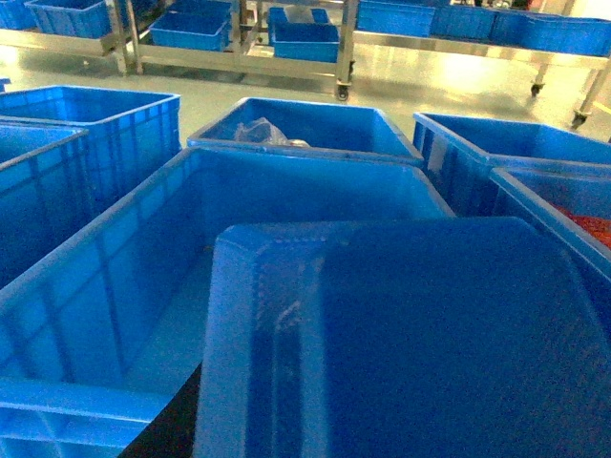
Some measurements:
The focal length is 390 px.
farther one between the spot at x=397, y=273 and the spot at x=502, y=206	spot at x=502, y=206
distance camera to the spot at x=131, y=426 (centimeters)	17
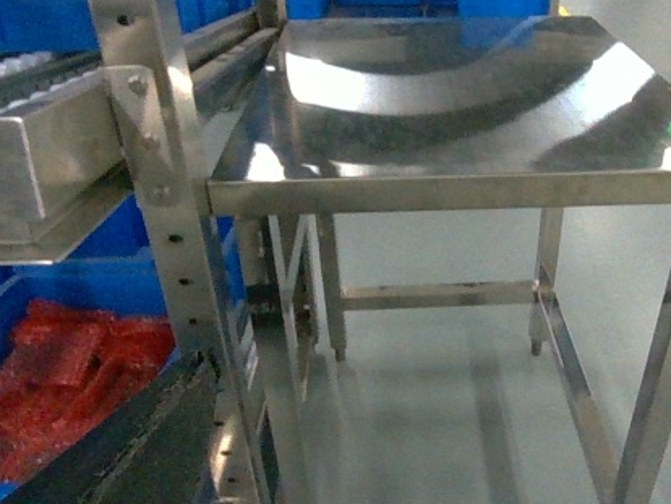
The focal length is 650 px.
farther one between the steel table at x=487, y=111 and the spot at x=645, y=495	spot at x=645, y=495
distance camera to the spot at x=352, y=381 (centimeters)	149
